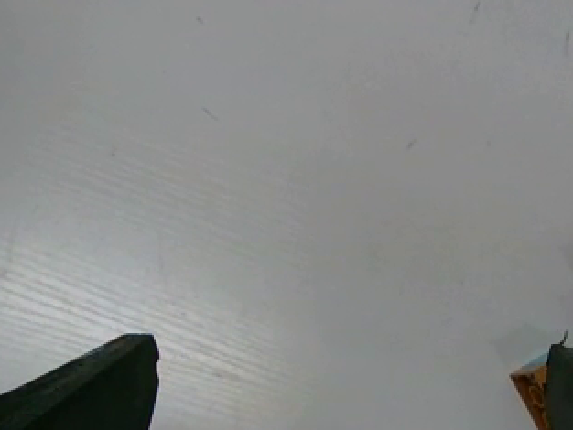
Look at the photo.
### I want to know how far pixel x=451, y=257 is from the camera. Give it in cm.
40.7

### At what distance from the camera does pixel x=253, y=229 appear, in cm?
39.8

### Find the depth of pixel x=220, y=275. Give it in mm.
389

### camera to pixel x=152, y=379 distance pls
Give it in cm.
15.4

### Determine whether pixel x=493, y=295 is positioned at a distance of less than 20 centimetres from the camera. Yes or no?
No.

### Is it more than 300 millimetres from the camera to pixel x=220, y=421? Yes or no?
Yes.

